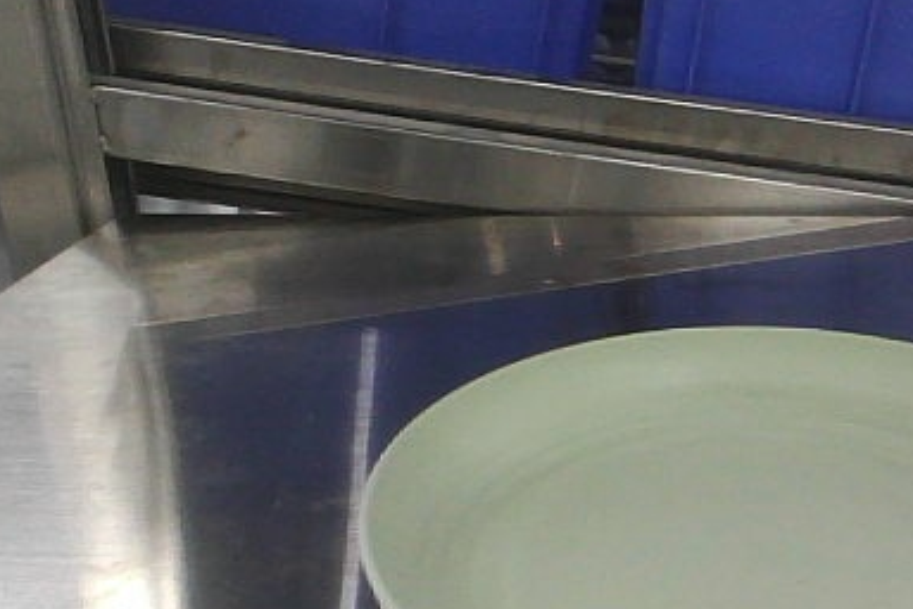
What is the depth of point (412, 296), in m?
0.695
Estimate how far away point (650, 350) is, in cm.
41.6
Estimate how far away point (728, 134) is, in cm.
69.1
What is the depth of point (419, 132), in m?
0.689
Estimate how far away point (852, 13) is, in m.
0.693
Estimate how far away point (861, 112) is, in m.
0.715
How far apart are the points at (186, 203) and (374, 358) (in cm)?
16.8
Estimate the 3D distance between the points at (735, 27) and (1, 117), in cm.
42.5
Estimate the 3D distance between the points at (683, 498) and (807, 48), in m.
0.424
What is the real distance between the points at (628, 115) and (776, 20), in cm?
10.6
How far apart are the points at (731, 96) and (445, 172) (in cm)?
18.5
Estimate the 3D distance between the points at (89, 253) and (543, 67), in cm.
30.8
